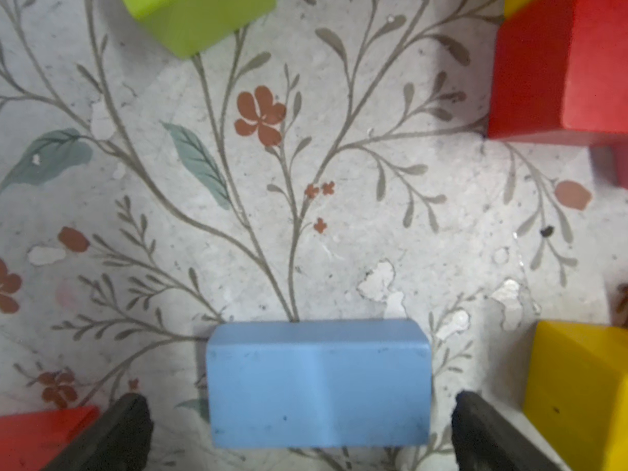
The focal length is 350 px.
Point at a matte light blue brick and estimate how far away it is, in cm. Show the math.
Position in the image: (320, 384)
Edges: (207, 386), (432, 382)
Span in the image = √((432 - 207)² + (386 - 382)²) = 225 px
True span ≈ 6.2 cm
Distance from the camera = focal length · true span / span in the image = 350 · 6.2 / 225 = 9.6 cm
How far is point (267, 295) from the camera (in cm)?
10.1
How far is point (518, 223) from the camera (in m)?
0.097
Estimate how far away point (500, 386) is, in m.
0.104
